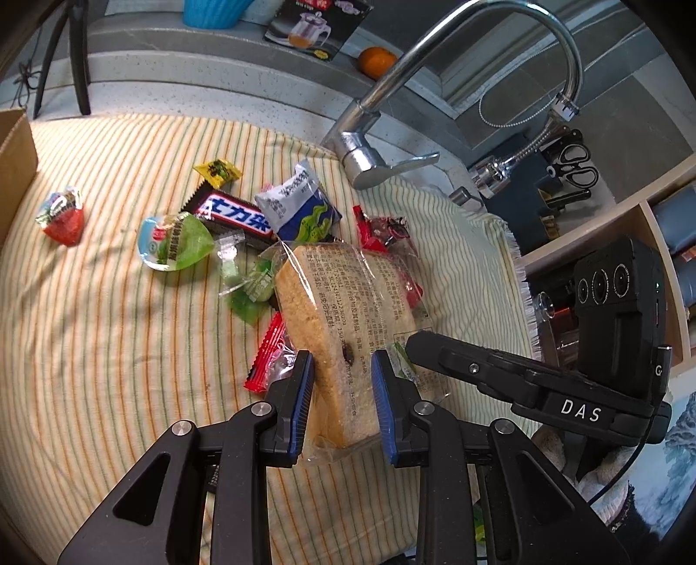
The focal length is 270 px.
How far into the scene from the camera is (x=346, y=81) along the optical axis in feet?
1.058

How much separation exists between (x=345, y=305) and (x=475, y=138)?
574 mm

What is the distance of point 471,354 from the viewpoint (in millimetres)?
117

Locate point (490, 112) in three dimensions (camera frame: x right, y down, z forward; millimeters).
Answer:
(328, -396, 435)

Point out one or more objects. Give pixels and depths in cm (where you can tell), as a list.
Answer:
- wrapped bread slice [348, 313]: 13.4 cm
- striped cloth [109, 348]

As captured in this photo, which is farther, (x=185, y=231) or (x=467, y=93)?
(x=467, y=93)

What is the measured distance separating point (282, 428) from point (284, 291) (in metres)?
0.082

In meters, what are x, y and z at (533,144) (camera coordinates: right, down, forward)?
(0.242, -0.184, 0.239)

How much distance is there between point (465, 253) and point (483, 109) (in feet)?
1.311

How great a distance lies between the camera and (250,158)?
8.66 inches

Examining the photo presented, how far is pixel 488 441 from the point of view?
0.204ft

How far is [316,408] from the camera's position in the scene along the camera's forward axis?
0.124m

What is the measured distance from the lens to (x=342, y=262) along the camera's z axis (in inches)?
5.81

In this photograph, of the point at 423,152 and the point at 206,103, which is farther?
the point at 423,152

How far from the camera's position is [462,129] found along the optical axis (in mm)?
503

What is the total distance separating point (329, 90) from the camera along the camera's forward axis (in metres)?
0.329

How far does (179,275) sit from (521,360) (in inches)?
7.81

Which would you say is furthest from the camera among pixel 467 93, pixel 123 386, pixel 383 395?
pixel 467 93
